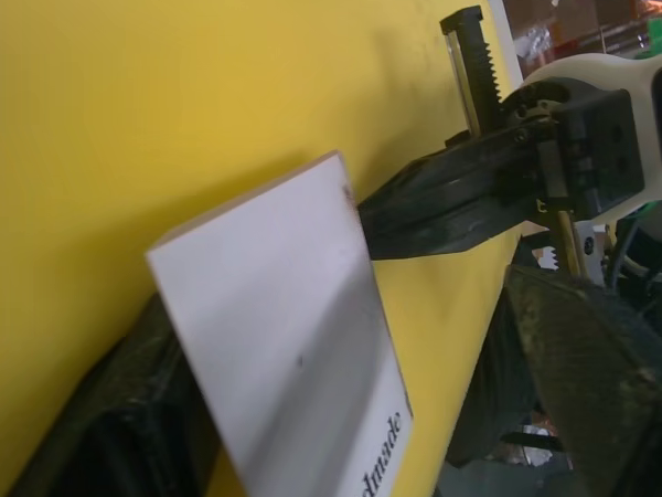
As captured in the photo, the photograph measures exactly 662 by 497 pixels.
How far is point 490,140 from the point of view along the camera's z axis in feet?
0.443

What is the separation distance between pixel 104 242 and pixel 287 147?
0.054 metres

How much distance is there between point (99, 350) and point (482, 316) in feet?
0.629

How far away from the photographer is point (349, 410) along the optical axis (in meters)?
0.090

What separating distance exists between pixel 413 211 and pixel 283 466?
0.077 m

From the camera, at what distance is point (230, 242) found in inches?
2.56

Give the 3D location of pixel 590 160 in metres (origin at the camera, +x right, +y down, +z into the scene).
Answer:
(0.080, -0.027, 0.132)

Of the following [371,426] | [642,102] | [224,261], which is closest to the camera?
[224,261]

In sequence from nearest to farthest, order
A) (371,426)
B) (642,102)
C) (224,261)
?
(224,261) < (371,426) < (642,102)

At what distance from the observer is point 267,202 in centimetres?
7.4

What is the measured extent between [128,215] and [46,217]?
0.012m

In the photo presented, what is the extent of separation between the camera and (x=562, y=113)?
0.130 m

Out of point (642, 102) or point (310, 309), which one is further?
point (642, 102)

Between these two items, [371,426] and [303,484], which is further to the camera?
[371,426]

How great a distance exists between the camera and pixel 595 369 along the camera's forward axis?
0.227 ft

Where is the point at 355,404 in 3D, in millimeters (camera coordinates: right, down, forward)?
(5, 33, 93)

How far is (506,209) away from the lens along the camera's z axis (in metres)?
0.139

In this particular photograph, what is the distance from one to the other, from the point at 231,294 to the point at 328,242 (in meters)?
0.031

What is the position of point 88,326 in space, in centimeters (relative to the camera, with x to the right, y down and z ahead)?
(-3.7, 1.2, 6.6)

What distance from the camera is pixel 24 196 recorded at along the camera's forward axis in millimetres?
63

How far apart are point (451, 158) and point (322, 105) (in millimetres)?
41

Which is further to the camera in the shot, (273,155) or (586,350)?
(273,155)

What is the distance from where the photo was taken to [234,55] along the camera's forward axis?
102 mm
